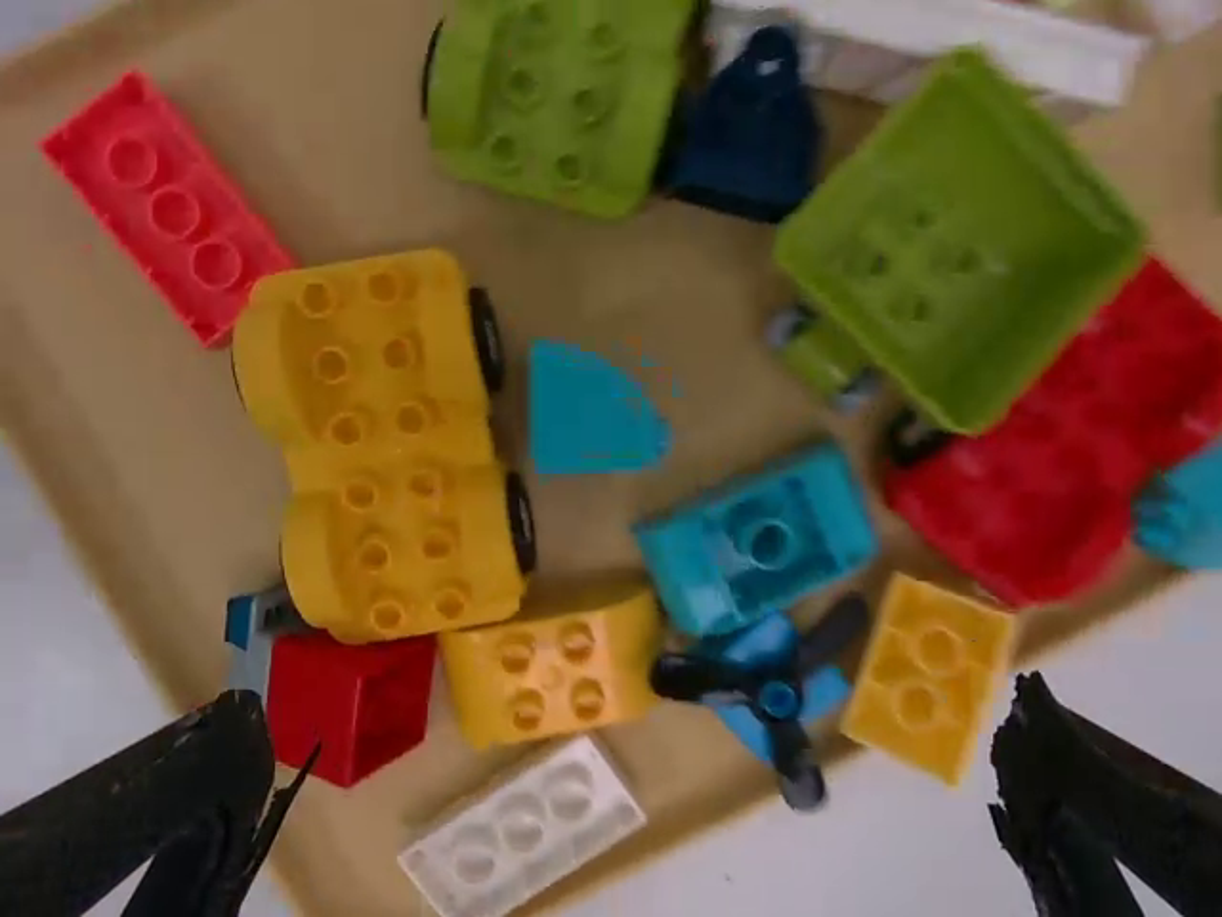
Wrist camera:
the yellow-orange curved block at (x=552, y=669) width, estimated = 1.6 inches
true length of the smaller yellow block at (x=930, y=681) = 1.9 inches
lens-to-white block at (x=526, y=831) distance = 8.4 inches
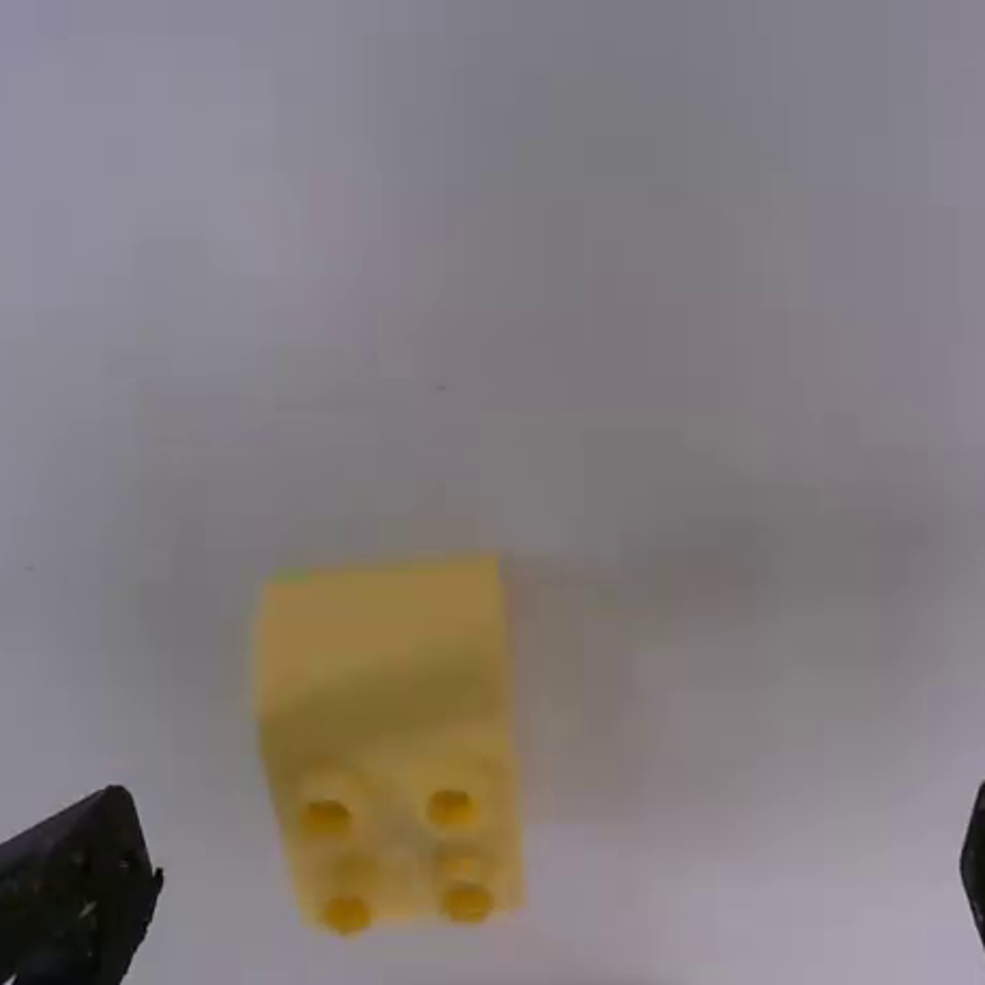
the yellow block at (x=383, y=732) width, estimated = 1.2 inches
true length of the yellow block at (x=383, y=732) = 1.9 inches
lens-to-yellow block at (x=383, y=732) distance = 3.9 inches
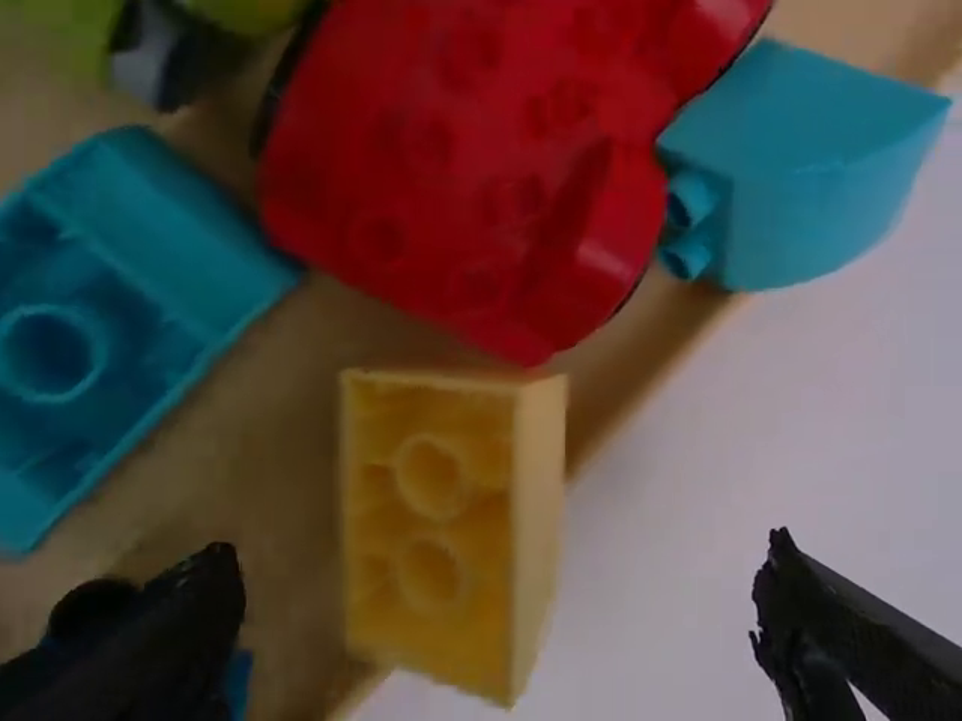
the small yellow block at (x=438, y=532) width, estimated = 1.4 inches
lens-to-blue-green curved block at (x=827, y=167) distance = 3.5 inches
